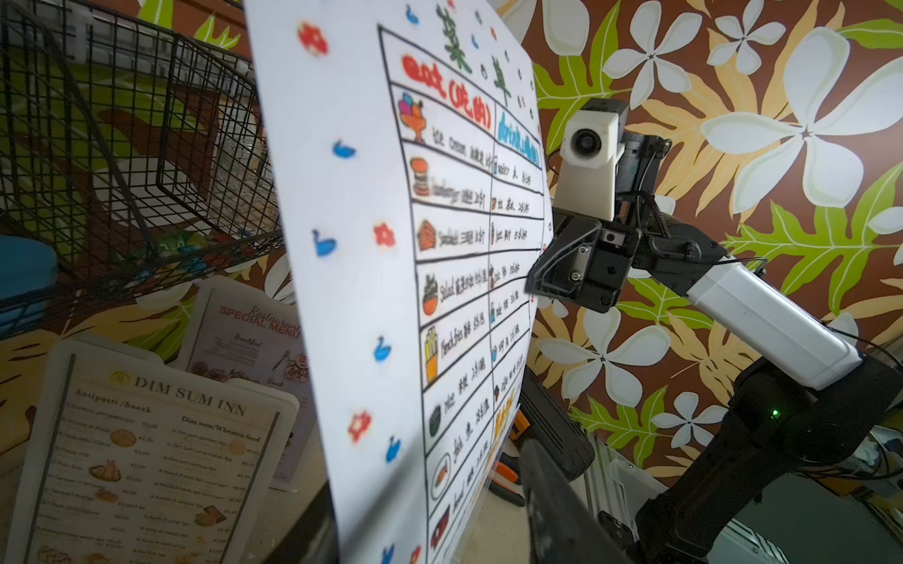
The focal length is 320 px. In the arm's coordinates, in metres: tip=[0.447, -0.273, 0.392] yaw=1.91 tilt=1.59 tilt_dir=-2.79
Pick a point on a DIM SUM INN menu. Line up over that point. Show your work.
DIM SUM INN menu: at (155, 445)
Spot straight below the gripper: (434, 480)
Offset right in the image ≈ -0.153 m
Offset up in the image ≈ 0.107 m
Image right, in the arm's axes = (cos(yaw), sin(yaw)) = (cos(1.91), sin(1.91)) = (-0.333, 0.943)
Image up, in the arm's axes = (-sin(yaw), cos(yaw)) = (-0.943, -0.333)
Move = offset right * image right + offset up * image up = -0.153 * (-0.333, 0.943) + 0.107 * (-0.943, -0.333) = (-0.050, -0.180) m
New position = tip + move = (0.447, -0.273) + (-0.050, -0.180) = (0.397, -0.453) m
Length of the move = sqrt((-0.050)^2 + (-0.180)^2) = 0.187 m
Lined up before moving (within 0.02 m)? 0.187 >= 0.02, so no
